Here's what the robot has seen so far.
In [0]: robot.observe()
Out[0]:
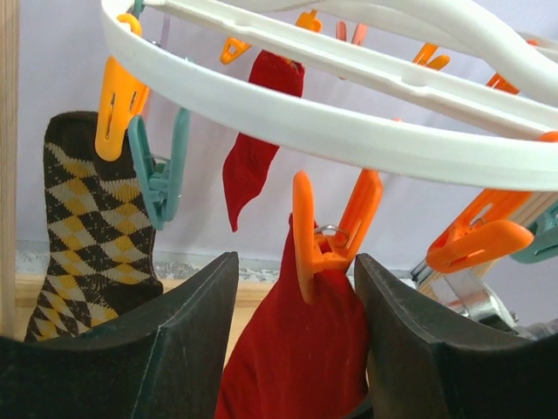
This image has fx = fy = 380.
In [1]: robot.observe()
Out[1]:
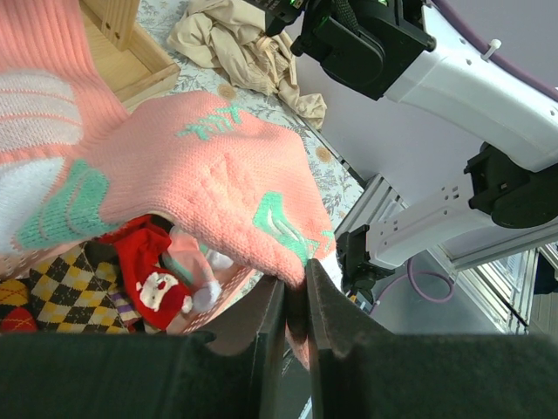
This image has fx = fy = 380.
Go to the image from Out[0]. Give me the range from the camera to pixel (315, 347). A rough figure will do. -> About 138 mm.
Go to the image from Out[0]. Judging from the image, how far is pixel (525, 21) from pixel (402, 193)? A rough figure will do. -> About 333 mm.
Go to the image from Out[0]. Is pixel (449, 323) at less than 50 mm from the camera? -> No.
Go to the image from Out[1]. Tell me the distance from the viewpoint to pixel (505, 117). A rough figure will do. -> About 297 mm.
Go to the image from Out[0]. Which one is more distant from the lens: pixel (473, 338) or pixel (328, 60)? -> Pixel (328, 60).
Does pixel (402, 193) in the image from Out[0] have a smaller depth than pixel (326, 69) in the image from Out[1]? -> No.
